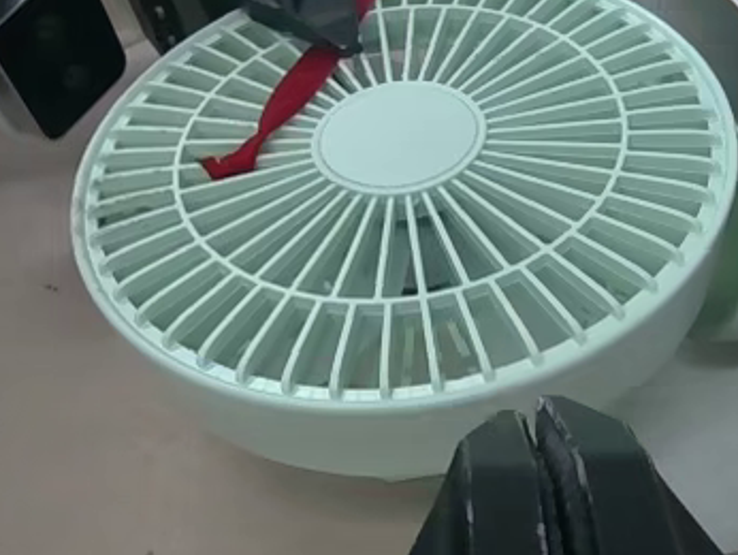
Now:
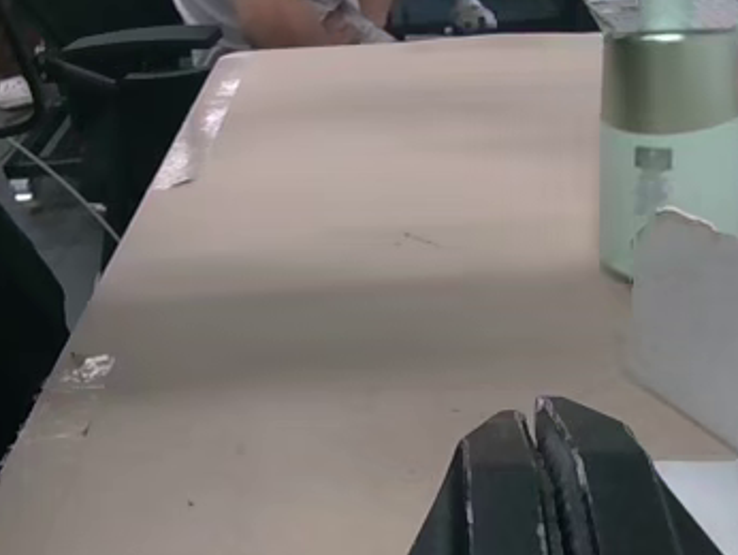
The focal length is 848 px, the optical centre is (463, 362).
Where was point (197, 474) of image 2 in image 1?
[60, 261]
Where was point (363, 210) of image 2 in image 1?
out of view
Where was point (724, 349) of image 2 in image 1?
hidden
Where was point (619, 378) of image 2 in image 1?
hidden
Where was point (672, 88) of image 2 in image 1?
out of view
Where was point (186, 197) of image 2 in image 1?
out of view
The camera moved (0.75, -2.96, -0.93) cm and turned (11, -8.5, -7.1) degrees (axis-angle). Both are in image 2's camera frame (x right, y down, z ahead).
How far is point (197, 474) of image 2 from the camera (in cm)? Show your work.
Same point in image 1: (60, 261)
Lens distortion: small
With the camera's turn undone = (60, 261) rotated by (-11, 8.5, 7.1) degrees = (212, 387)
Disparity in y = 387 − 474 = -87 px
Pixels from centre = 387 − 362 = 25 px
Depth = (focal length × move down − pixels from centre × move ahead) ÷ disparity = (848 × (-2.96) − 25 × (-0.93)) ÷ (-87) = (-2510.08 − (-23.25)) ÷ (-87) = -2486.83 ÷ (-87) = 28.6 cm
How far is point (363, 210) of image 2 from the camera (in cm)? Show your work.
Same point in image 1: out of view, so can't triangulate
Estimated depth ≈ 43.1 cm
